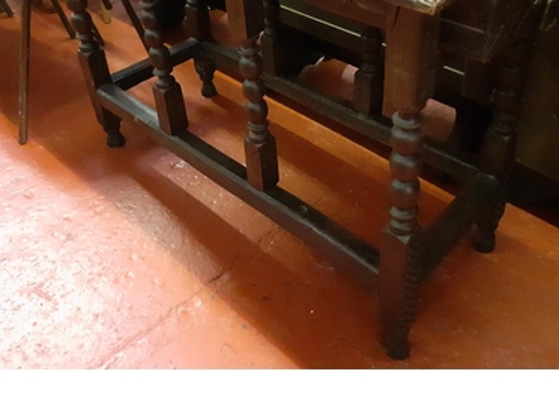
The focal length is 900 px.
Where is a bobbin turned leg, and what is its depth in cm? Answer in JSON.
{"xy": [403, 170], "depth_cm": 142.5}
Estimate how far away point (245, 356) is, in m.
1.630
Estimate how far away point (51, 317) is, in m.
1.718
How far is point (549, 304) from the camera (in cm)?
171.5
